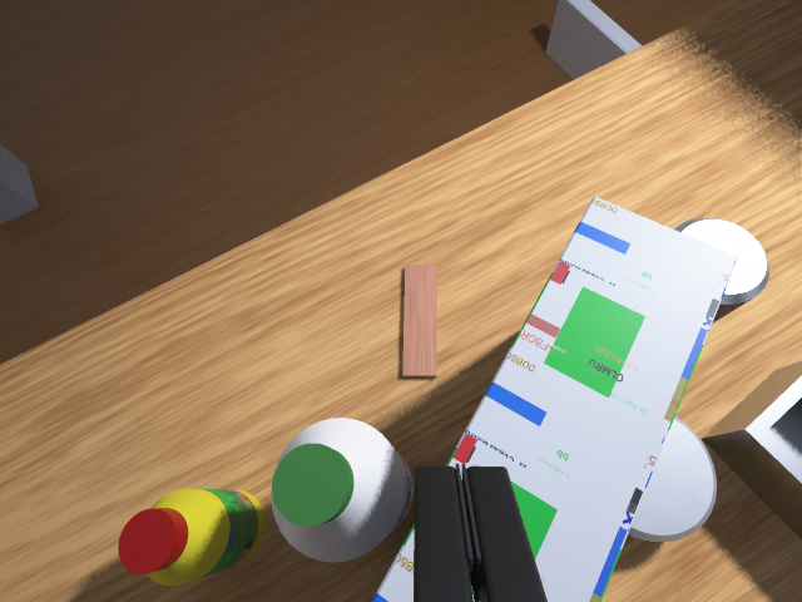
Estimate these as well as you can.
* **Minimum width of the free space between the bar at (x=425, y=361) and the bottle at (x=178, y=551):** 14.0 centimeters
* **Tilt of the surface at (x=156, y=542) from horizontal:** 0 deg
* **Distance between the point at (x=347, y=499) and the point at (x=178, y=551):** 12.3 centimeters
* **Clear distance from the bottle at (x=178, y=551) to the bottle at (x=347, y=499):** 4.4 centimeters
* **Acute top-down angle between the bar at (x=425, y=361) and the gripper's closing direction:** 89 deg
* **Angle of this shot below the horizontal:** 67 deg
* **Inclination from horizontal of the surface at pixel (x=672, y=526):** 0 deg
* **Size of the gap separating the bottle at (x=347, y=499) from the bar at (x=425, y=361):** 5.4 centimeters
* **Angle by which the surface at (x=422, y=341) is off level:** 0 deg
